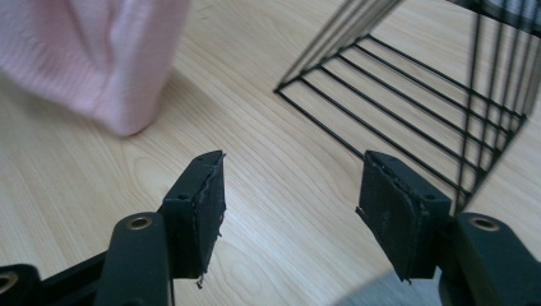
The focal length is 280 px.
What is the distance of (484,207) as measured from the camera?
21.5 cm

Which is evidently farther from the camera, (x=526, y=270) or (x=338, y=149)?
(x=338, y=149)

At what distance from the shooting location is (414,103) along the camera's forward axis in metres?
0.277

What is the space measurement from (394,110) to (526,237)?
5.56 inches

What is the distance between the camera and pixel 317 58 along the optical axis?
31.7 centimetres

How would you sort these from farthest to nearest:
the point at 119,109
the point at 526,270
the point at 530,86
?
the point at 530,86
the point at 119,109
the point at 526,270

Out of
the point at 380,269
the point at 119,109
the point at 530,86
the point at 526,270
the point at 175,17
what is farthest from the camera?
the point at 530,86

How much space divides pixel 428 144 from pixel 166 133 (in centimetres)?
23.5

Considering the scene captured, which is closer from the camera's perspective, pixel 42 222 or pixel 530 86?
pixel 42 222

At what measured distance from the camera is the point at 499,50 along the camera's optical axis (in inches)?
13.37

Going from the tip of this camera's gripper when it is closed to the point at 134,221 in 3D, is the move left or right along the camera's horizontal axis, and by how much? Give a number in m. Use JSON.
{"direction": "left", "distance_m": 0.041}

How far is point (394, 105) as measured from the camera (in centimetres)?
27.7

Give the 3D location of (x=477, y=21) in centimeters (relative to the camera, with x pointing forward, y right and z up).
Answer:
(37.5, 28.3, 18.0)

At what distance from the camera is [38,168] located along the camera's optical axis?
0.724 ft

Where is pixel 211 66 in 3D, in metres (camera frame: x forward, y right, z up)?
(0.302, -0.064, 0.094)

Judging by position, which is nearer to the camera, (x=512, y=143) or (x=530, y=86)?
(x=512, y=143)

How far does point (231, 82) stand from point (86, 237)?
18.6cm

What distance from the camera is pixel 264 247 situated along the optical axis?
7.53 inches

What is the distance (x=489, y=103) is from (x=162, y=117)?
32.6cm

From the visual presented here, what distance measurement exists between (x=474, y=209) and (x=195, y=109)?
25.0 centimetres

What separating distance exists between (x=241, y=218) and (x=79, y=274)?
0.478 feet

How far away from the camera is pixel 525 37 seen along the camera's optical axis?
1.174 ft

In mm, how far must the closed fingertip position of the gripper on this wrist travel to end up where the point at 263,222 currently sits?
101

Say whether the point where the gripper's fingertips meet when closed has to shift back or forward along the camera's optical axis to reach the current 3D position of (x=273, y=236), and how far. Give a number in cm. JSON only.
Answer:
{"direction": "forward", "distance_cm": 8.4}

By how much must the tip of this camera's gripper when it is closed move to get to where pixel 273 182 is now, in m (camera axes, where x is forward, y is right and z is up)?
(0.109, -0.006, -0.017)

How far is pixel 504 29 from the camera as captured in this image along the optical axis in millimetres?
367

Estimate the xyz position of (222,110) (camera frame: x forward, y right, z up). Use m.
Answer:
(0.265, -0.045, 0.041)
